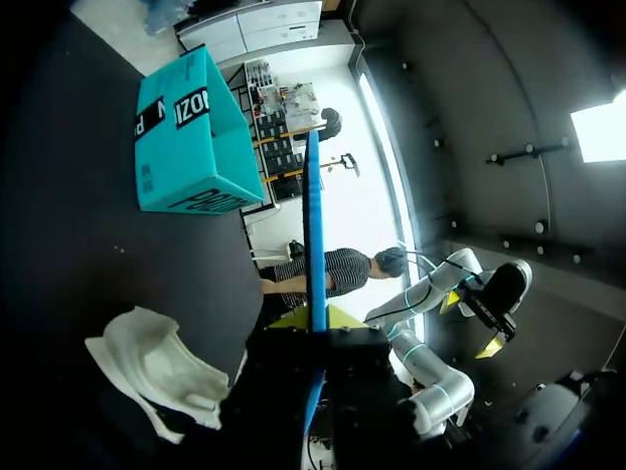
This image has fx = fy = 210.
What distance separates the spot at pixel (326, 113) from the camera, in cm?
238.4 cm
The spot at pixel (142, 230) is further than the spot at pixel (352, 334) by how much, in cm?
18.3 cm
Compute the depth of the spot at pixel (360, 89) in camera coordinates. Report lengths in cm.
314.3 cm
